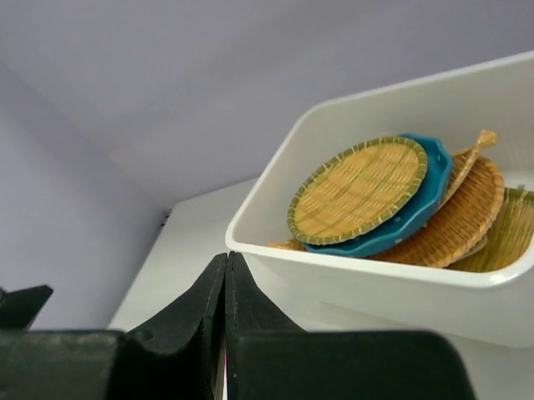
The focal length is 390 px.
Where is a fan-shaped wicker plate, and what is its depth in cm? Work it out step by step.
Location: (371, 179)
Opposite edges: (292, 233), (421, 147)
Span in the image = sqrt((421 - 292)^2 + (233 - 147)^2) = 155 px
Physical span ≈ 17.0 cm
Depth = focal length * physical span / span in the image = 390 * 17.0 / 155 = 42.8 cm
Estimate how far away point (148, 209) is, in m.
1.102
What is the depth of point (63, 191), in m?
0.921
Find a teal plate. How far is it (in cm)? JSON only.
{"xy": [410, 218], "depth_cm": 37.0}
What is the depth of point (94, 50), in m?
0.796
